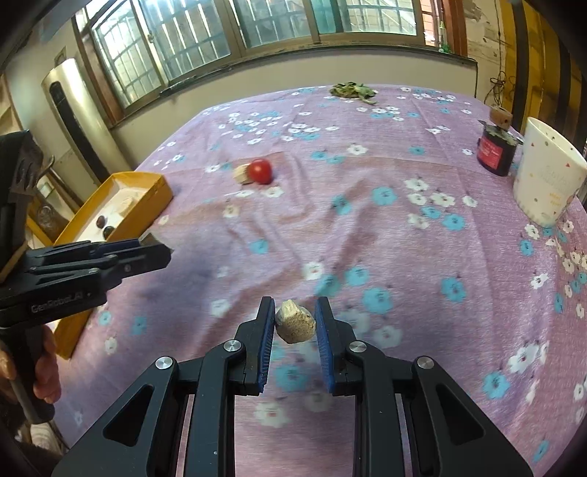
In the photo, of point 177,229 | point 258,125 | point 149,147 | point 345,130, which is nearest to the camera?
point 177,229

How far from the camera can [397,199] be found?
20.3 centimetres

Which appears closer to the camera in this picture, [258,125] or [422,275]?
[422,275]

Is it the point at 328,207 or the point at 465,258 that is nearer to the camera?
the point at 465,258

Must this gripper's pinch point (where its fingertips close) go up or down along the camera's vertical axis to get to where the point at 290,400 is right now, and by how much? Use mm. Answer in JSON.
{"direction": "down", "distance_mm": 62}

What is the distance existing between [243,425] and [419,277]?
16.4 centimetres

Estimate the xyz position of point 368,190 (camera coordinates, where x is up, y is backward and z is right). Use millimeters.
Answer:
(55, -216, 78)

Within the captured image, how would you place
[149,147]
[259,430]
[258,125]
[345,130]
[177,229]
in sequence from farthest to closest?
[149,147] > [258,125] > [345,130] > [177,229] > [259,430]

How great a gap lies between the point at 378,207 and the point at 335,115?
26.2 cm

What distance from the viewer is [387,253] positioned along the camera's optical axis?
0.560 ft

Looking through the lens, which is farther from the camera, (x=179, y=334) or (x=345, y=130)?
(x=345, y=130)

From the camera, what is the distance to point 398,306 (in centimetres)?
14.3

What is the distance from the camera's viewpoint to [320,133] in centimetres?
32.3

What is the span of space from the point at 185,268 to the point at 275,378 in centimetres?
13.8

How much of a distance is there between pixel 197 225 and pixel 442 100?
0.587 metres

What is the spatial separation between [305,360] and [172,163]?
439mm

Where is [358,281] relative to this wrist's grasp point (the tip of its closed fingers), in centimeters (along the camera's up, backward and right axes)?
(0.9, -3.3, 4.8)

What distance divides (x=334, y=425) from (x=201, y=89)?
62.73 inches

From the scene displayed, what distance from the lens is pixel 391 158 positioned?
24.6 centimetres

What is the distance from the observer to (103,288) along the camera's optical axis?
0.086m

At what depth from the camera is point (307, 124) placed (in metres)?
0.356

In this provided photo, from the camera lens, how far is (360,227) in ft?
0.625

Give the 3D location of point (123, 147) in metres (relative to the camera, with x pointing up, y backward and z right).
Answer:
(0.888, -1.490, -1.541)

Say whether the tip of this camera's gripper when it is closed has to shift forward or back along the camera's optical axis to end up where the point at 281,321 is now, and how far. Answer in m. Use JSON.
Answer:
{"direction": "back", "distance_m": 0.019}

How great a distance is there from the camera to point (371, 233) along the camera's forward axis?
7.30 inches

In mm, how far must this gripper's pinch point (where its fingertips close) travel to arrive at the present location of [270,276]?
54

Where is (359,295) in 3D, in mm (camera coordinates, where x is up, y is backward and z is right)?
(-37, -155, 49)
